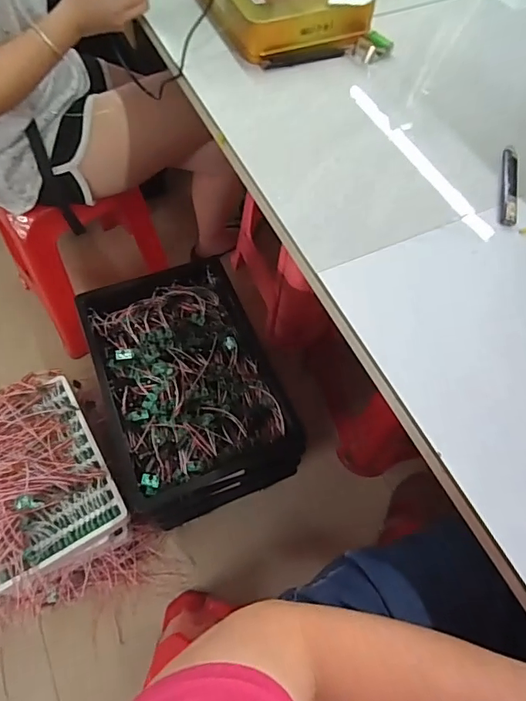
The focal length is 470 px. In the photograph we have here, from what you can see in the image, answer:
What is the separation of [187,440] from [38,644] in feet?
1.75

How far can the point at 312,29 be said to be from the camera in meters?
0.61

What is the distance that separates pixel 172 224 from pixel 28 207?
650 millimetres

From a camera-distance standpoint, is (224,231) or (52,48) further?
(224,231)

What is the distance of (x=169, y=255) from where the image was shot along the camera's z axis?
1.52m

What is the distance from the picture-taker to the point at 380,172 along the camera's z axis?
54.6cm

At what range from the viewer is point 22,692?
0.93m

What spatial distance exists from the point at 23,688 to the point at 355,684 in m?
0.95

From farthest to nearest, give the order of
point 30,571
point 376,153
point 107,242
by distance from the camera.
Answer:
point 107,242 → point 30,571 → point 376,153

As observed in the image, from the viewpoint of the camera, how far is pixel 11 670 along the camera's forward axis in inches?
36.96

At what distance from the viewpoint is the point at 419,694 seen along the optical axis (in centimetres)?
28.2

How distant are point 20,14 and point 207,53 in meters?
0.28

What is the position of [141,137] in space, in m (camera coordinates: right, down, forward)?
(-0.232, -0.407, 0.869)

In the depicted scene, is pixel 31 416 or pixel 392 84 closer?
pixel 392 84

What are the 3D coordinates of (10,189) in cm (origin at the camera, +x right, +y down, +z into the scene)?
(-45.0, -28.8, 80.8)

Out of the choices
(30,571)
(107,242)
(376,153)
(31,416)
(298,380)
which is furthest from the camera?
(107,242)

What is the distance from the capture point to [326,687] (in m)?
0.28

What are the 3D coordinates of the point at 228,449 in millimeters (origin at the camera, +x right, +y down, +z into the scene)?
(-62, 173, 843)

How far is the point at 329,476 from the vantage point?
1162 millimetres

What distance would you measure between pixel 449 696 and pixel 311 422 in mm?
899

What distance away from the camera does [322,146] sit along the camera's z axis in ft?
1.84

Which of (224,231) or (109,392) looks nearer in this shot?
(109,392)

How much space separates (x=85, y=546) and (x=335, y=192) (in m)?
0.76
